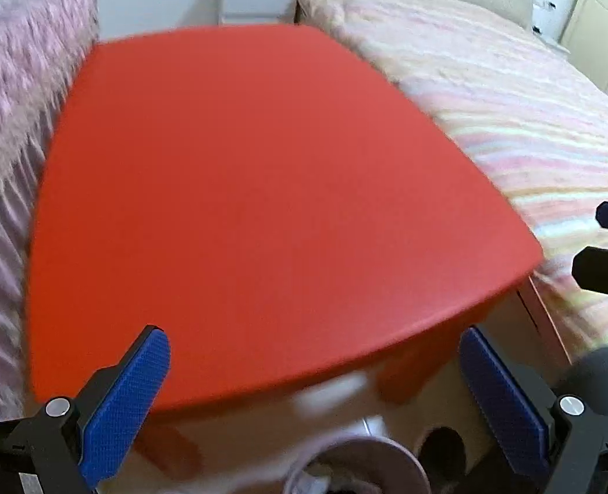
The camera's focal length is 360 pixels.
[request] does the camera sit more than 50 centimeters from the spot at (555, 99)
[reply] yes
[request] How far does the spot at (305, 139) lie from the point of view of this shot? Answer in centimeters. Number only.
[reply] 41.4
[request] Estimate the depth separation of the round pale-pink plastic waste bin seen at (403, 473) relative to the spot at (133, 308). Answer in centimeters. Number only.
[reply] 19.9
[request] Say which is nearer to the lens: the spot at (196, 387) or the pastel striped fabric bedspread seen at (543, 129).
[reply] spot at (196, 387)
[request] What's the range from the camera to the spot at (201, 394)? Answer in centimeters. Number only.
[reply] 21.8
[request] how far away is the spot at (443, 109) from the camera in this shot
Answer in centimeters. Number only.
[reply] 67.4
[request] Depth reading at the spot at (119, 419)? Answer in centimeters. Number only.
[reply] 7.7
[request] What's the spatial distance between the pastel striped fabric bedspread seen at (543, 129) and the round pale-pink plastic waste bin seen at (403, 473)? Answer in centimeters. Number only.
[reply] 83.1
